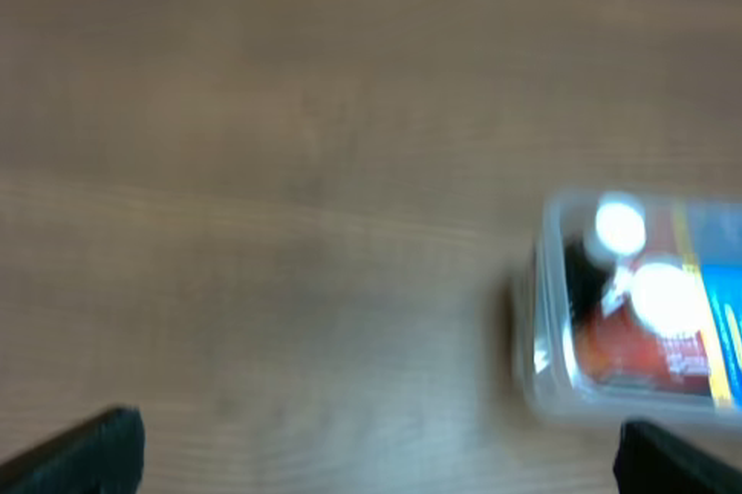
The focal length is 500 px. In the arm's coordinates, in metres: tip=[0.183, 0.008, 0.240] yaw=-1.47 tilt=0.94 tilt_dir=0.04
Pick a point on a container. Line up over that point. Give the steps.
Container: pixel (667, 299)
Spot straight below the gripper: (344, 492)
Error right in the image ≈ 0.155 m
Error up in the image ≈ 0.083 m
Image right, in the arm's axes = (cos(yaw), sin(yaw)) = (cos(-1.47), sin(-1.47)) = (0.101, -0.995)
Image up, in the arm's axes = (-sin(yaw), cos(yaw)) = (0.995, 0.101)
Move = error right · image right + error up · image up = 0.155 · (0.101, -0.995) + 0.083 · (0.995, 0.101) = (0.098, -0.146) m
Goal = tip + move = (0.183, 0.008) + (0.098, -0.146) = (0.281, -0.138) m
Distance to move = √(0.098² + (-0.146)²) = 0.176 m
Lined up to begin with (within 0.02 m)? 0.176 ≥ 0.02, so no
